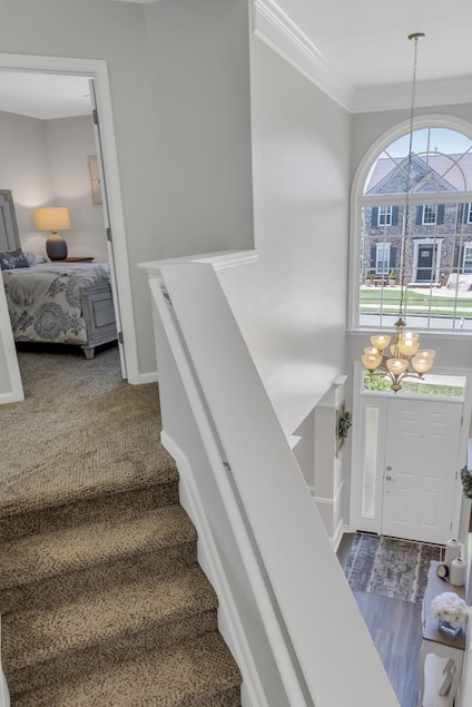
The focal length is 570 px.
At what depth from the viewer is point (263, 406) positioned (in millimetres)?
1665

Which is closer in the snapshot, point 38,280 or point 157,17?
point 157,17

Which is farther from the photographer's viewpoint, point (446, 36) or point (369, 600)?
point (369, 600)

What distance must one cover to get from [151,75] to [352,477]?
4928 millimetres

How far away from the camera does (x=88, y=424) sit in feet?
10.3

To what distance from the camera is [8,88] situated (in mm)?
5854

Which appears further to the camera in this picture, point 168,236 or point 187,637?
point 168,236

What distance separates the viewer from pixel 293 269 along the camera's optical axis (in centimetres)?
436

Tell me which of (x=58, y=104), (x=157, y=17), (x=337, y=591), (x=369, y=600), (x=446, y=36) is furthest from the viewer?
(x=58, y=104)

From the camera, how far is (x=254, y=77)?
136 inches

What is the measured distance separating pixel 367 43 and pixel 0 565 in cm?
423

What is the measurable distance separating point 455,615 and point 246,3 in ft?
13.3

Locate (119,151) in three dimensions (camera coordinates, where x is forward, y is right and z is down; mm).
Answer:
(3694, -717, -1228)

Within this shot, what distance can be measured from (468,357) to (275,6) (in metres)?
4.04

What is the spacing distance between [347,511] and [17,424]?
4842 mm

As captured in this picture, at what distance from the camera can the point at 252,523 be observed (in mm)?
1365

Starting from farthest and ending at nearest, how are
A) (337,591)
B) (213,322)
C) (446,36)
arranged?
(446,36) > (213,322) > (337,591)

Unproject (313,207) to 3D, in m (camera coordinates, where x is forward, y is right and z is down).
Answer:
(4.95, 0.66, -1.21)

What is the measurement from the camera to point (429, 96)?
5.89 m

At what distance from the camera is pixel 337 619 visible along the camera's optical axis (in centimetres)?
122

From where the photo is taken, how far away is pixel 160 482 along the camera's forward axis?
8.03 feet

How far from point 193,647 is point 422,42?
4389 millimetres

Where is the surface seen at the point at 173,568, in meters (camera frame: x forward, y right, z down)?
(2.24, -0.26, 0.88)
